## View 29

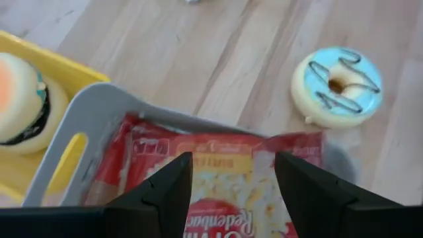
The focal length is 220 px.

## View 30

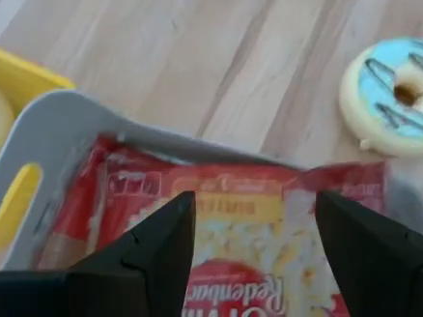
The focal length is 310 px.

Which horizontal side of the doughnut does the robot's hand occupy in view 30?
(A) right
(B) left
(B)

